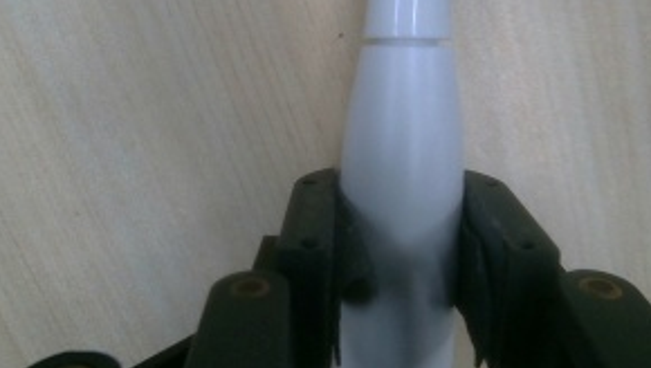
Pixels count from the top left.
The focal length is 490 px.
(1) Is the spot at (488, 164) nearer to the point the photo was taken from than the spot at (490, 346)?
A. No B. Yes
Solution: A. No
(2) How far off is the smooth white plastic tube at (402, 131) from whoever took this picture?
A. 5.3 cm B. 8.0 cm
Solution: B. 8.0 cm
(3) How far away from the viewer does the spot at (364, 180) sit?
A. 8.6 cm B. 13.3 cm C. 20.7 cm
Solution: A. 8.6 cm
(4) dist the smooth white plastic tube at (402, 131) to the spot at (490, 346)?
A. 27.1 cm B. 3.8 cm C. 7.3 cm D. 14.1 cm
Solution: B. 3.8 cm
(5) Which has the lower depth value, the spot at (43, 5) or the spot at (135, 310)?
A. the spot at (135, 310) B. the spot at (43, 5)
Solution: B. the spot at (43, 5)
